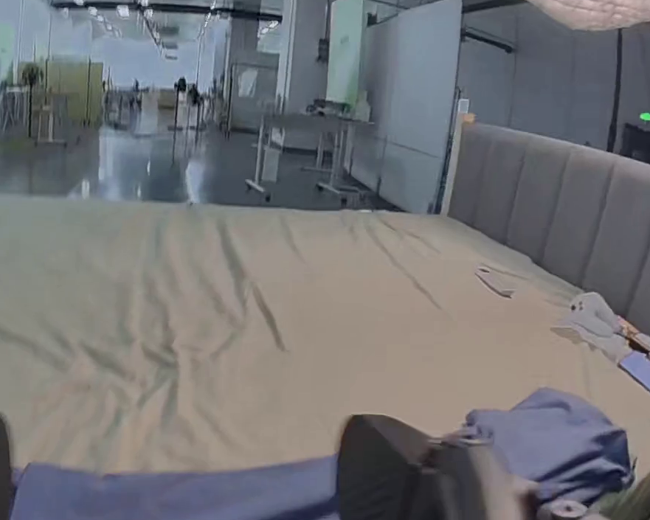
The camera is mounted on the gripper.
Q1. Am I right that the spot at pixel (433, 268) is closer to the camera than the spot at pixel (60, 140), or not? (yes/no)
A1. Yes

Q2. What's the spatial distance between the spot at pixel (198, 359) and the spot at pixel (201, 227)?
A2. I'd say 1.8 feet.

Q3. Give me the range from the camera to the spot at pixel (252, 28).
A3. It's roughly 21.9 feet from the lens.

Q4. Of the spot at pixel (4, 104) and the spot at pixel (325, 130), which one is farther from the camera?
A4. It would be the spot at pixel (4, 104).

